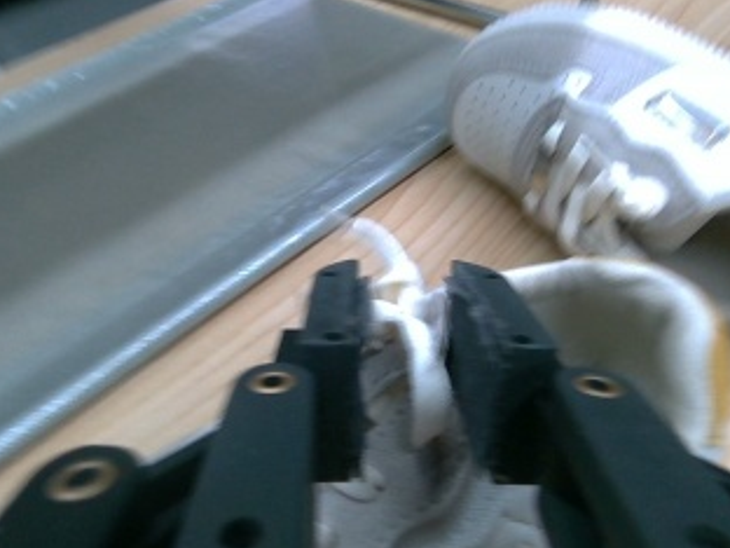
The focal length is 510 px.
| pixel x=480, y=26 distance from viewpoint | 33.6 cm |
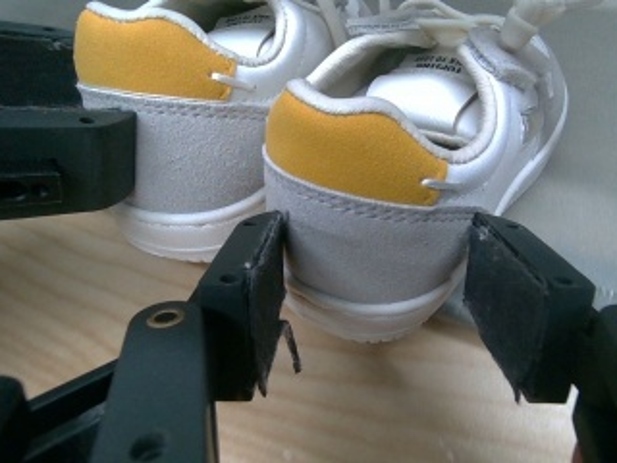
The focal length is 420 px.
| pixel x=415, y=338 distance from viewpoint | 13.4 cm |
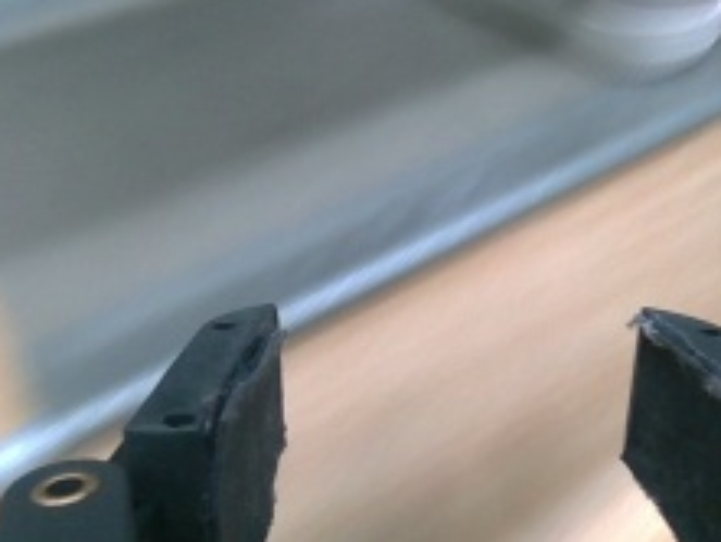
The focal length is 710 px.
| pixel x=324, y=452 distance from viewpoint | 17.9 cm |
